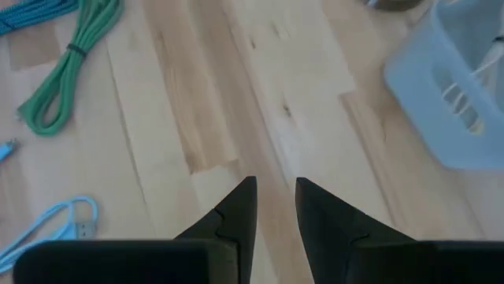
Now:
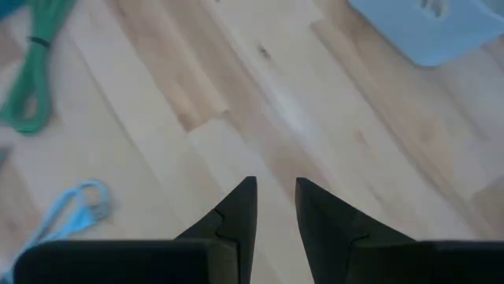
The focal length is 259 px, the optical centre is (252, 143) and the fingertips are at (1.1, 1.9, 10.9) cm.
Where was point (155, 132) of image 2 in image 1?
[160, 165]
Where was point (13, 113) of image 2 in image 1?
[33, 112]
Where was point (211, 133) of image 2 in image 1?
[213, 179]
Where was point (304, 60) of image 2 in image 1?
[325, 128]
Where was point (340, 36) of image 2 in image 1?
[368, 114]
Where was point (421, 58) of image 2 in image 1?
[447, 160]
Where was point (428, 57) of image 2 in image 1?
[454, 160]
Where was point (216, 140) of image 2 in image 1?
[216, 188]
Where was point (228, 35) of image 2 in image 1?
[257, 86]
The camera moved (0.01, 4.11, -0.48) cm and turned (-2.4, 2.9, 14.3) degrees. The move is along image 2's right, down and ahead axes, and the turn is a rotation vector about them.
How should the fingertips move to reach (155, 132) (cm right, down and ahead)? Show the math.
Match in image 1: (160, 165)
Lens distortion: small
With the camera's turn undone = (160, 165) rotated by (2.4, -2.9, -14.3) degrees = (153, 178)
Parallax in y = 178 - 132 = 46 px
Pixels from centre = 178 - 143 = 35 px
Depth = (focal length * move down - pixels from centre * move ahead) / parallax = (259 * 4.11 - 35 * (-0.48)) / 46 = (1064.49 - (-16.8)) / 46 = 1081.29 / 46 = 23.5 cm
Right of the camera = (x - centre x) * depth / focal length = (155 - 252) * 23.5 / 259 = -8.8 cm
Down from the camera = (y - centre y) * depth / focal length = (132 - 143) * 23.5 / 259 = -1.0 cm
Offset = (right, down, depth) - fingertips = (-8.8, -1.0, 23.5) - (1.1, 1.9, 10.9) = (-9.9, -2.9, 12.6) cm
If I closed now, would that point be between the fingertips? no
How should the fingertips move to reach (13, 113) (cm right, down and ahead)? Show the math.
Match in image 1: (33, 112)
Lens distortion: small
With the camera's turn undone = (33, 112) rotated by (2.4, -2.9, -14.3) degrees = (7, 159)
Parallax in y = 159 - 113 = 46 px
Pixels from centre = 159 - 143 = 16 px
Depth = (focal length * move down - pixels from centre * move ahead) / parallax = (259 * 4.11 - 16 * (-0.48)) / 46 = (1064.49 - (-7.68)) / 46 = 1072.17 / 46 = 23.3 cm
Right of the camera: about -21.7 cm
Down from the camera: about -2.6 cm
Offset = (right, down, depth) - fingertips = (-21.7, -2.6, 23.3) - (1.1, 1.9, 10.9) = (-22.8, -4.5, 12.4) cm
If I closed now, would that point be between the fingertips? no
